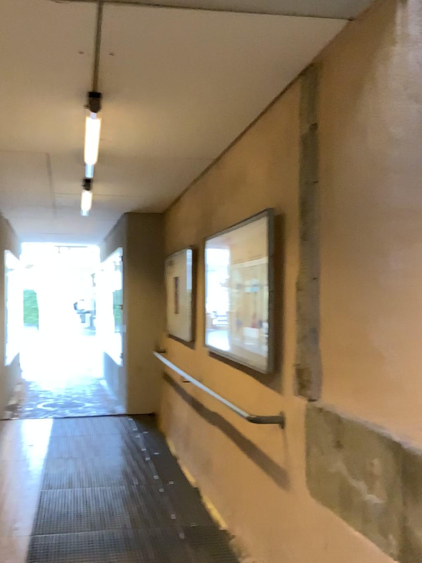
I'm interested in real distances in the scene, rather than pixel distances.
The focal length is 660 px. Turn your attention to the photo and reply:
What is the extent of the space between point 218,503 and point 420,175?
118 inches

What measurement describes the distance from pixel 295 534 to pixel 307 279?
48.2 inches

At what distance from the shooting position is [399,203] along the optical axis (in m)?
2.30

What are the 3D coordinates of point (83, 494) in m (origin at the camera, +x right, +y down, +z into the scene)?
(-0.95, 1.59, 4.84)

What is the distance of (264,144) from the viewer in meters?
3.85

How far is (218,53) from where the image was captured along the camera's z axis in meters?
2.88

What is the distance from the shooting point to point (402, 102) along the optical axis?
7.48 ft

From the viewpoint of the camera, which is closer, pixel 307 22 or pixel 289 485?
pixel 307 22

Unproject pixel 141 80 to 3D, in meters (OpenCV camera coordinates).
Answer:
(-0.34, -0.98, 3.22)

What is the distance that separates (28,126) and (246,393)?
210 centimetres

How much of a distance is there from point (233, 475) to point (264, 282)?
136 cm

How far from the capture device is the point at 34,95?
11.2 ft

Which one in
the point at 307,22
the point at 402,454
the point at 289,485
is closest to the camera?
the point at 402,454

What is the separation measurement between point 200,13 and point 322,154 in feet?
2.89

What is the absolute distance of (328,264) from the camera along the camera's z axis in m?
2.95

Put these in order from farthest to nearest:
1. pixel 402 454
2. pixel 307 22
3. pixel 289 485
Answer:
pixel 289 485, pixel 307 22, pixel 402 454

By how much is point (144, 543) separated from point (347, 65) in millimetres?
2898

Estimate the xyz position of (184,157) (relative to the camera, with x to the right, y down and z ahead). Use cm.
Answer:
(-20, -93, 494)

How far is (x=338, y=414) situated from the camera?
2.78m

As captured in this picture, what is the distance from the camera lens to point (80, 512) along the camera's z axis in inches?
175

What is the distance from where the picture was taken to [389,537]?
7.22 ft

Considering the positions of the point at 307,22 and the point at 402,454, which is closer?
the point at 402,454
